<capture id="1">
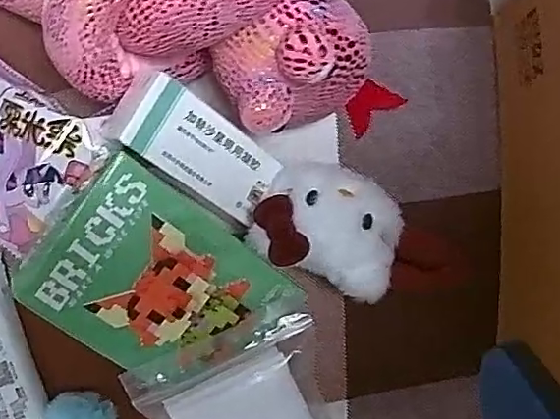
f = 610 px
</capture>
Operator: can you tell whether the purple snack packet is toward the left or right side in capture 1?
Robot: left
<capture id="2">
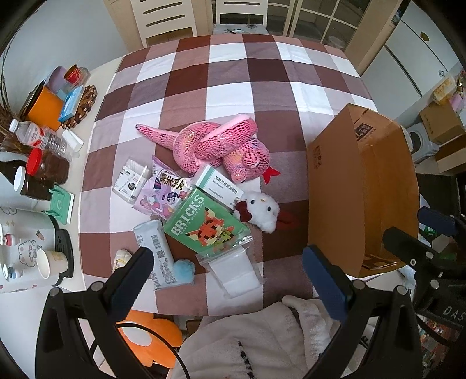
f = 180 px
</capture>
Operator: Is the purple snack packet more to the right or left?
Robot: left
